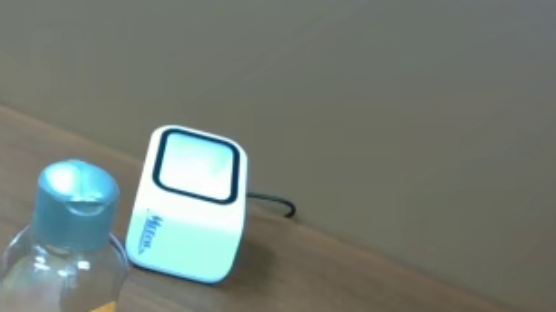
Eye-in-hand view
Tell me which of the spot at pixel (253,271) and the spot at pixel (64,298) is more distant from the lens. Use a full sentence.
Of the spot at pixel (253,271) and the spot at pixel (64,298), the one with the larger depth is the spot at pixel (253,271).
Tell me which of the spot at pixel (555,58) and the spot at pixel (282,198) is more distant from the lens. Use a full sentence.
Of the spot at pixel (555,58) and the spot at pixel (282,198), the one with the larger depth is the spot at pixel (282,198).
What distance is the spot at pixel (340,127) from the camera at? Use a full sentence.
Along the camera's viewing axis, the spot at pixel (340,127) is 61.6 cm out.
